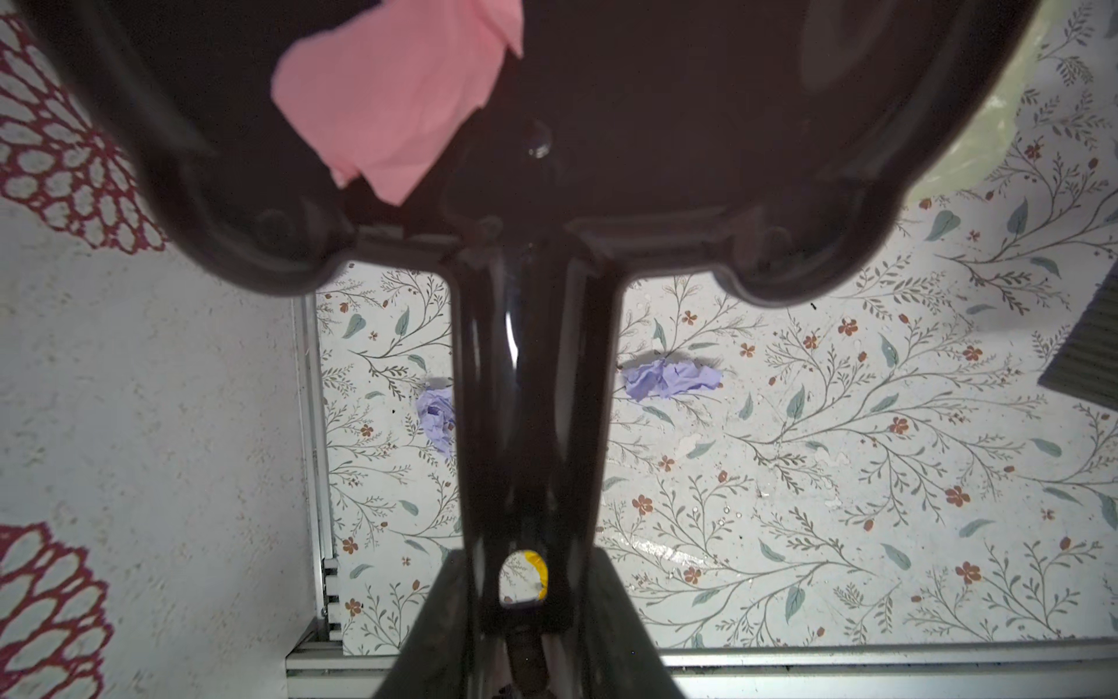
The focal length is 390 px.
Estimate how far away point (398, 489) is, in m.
0.444
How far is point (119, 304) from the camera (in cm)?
33.3
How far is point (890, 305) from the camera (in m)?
0.373
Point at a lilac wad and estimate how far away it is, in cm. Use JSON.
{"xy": [661, 380], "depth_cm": 38.6}
